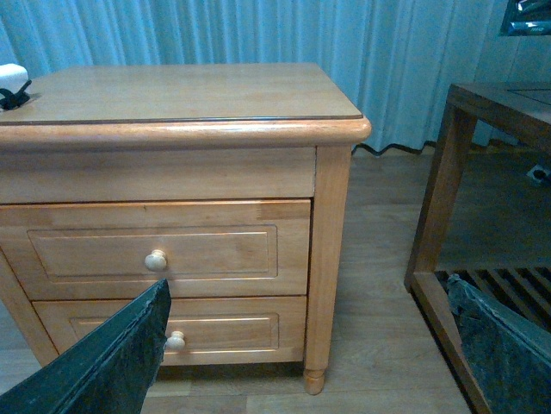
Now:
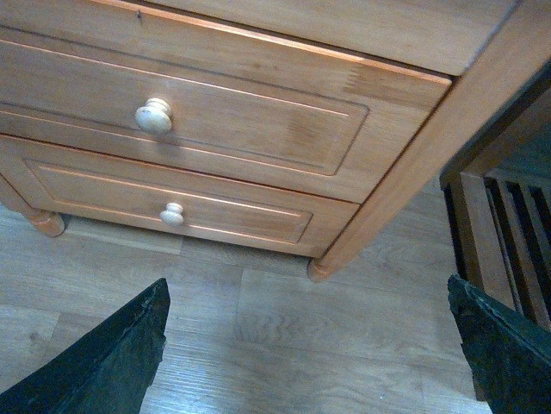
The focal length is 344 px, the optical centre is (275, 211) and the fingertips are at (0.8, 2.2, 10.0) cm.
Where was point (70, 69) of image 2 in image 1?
[106, 244]
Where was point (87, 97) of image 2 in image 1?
[115, 259]
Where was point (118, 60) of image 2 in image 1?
[134, 232]
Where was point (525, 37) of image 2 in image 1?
[330, 171]
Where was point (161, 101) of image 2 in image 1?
[159, 250]
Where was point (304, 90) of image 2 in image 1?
[236, 224]
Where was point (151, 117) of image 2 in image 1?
[154, 259]
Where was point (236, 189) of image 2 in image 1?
[217, 306]
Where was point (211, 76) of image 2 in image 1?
[185, 229]
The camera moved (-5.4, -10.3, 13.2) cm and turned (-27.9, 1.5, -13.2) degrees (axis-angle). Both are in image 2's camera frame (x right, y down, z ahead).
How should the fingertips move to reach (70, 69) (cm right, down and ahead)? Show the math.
Match in image 1: (106, 244)
Lens distortion: small
With the camera's turn undone = (106, 244) rotated by (27.9, -1.5, 13.2) degrees = (93, 22)
Disparity in y = 22 - 69 = -47 px
Pixels from centre = 22 - 211 = -189 px
Depth = (focal length * move down - pixels from centre * move ahead) / disparity = (344 * (-10.3) - (-189) * 13.2) / (-47) = (-3543.2 - (-2494.8)) / (-47) = -1048.4 / (-47) = 22.3 cm
Right of the camera ≈ -13.5 cm
Down from the camera ≈ -9.3 cm
Offset = (right, down, depth) - fingertips = (-13.5, -9.3, 22.3) - (0.8, 2.2, 10.0) = (-14.3, -11.5, 12.3) cm
Between the fingers? no
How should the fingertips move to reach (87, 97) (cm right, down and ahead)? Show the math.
Match in image 1: (115, 259)
Lens distortion: small
With the camera's turn undone = (115, 259) rotated by (27.9, -1.5, 13.2) degrees = (103, 43)
Disparity in y = 43 - 97 = -54 px
Pixels from centre = 43 - 211 = -168 px
Depth = (focal length * move down - pixels from centre * move ahead) / disparity = (344 * (-10.3) - (-168) * 13.2) / (-54) = (-3543.2 - (-2217.6)) / (-54) = -1325.6 / (-54) = 24.5 cm
Right of the camera ≈ -13.6 cm
Down from the camera ≈ -8.1 cm
Offset = (right, down, depth) - fingertips = (-13.6, -8.1, 24.5) - (0.8, 2.2, 10.0) = (-14.4, -10.3, 14.5) cm
Between the fingers? no
